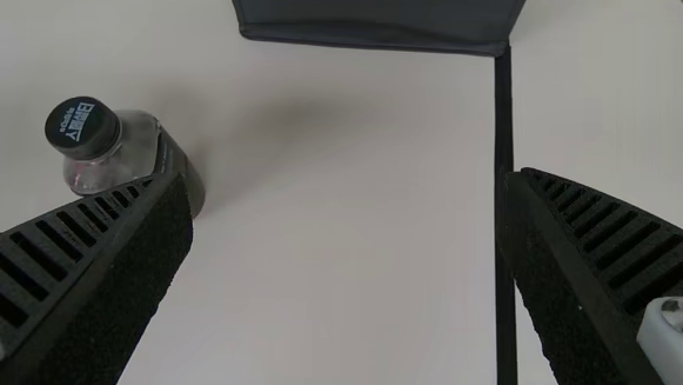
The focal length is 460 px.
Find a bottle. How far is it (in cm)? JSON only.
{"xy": [111, 148], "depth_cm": 30.3}
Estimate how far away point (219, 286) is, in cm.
41.1
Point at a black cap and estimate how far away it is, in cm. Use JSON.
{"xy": [82, 127], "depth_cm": 29.0}
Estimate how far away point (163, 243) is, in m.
0.102
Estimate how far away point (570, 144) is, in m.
0.476
